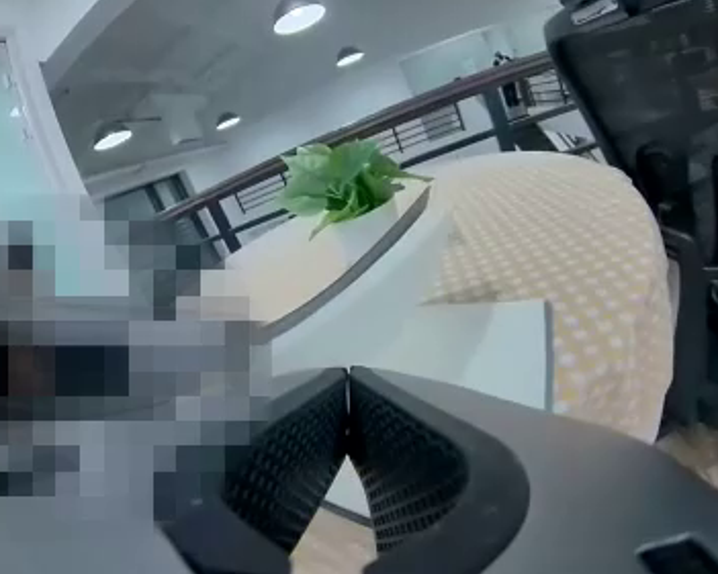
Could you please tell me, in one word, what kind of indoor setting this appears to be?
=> Office
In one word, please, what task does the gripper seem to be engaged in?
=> Unclear
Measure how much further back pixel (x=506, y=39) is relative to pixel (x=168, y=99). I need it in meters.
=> 0.63
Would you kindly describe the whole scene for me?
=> A dark gripper with two textured fingers is seen in the foreground, in front of a table with a patterned, light-coloured cloth and some white items on it. A green leafy plant stands nearby, and a black mesh chair is on the right. Behind them are a railing and a white ceiling with round hanging lamps, while part of the left side is pixelated.
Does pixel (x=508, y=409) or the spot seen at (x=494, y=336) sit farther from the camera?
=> spot seen at (x=494, y=336)
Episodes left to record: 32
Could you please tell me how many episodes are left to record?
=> There are 32 episodes left to record.
